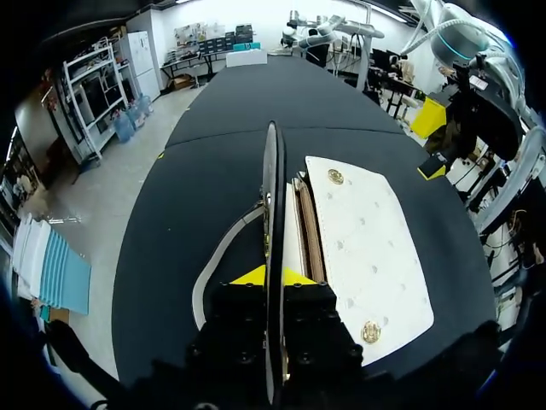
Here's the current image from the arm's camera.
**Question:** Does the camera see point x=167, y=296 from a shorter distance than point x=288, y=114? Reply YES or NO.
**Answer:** YES.

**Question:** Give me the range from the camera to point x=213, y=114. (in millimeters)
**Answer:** I'd estimate 463 mm.

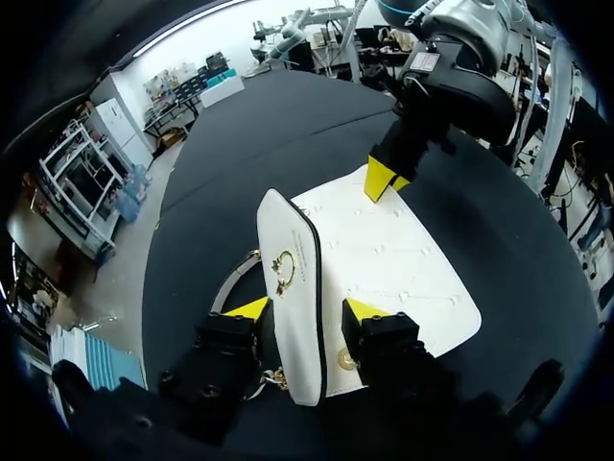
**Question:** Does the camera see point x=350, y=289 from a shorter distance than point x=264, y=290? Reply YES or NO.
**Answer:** YES.

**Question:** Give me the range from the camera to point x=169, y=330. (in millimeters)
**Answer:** I'd estimate 215 mm.

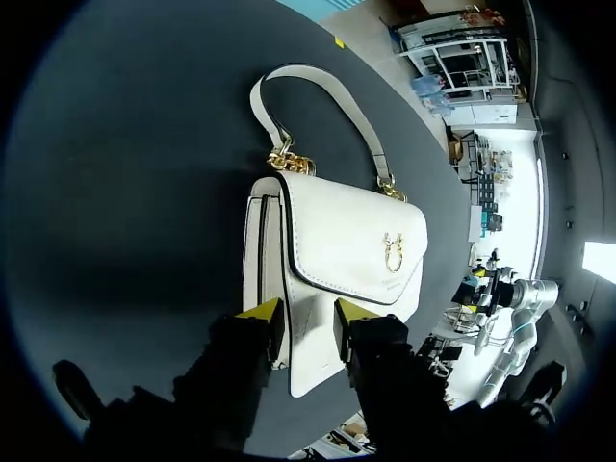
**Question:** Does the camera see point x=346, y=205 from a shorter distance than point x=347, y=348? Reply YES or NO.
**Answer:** NO.

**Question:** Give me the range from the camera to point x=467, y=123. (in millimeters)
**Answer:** I'd estimate 3189 mm.

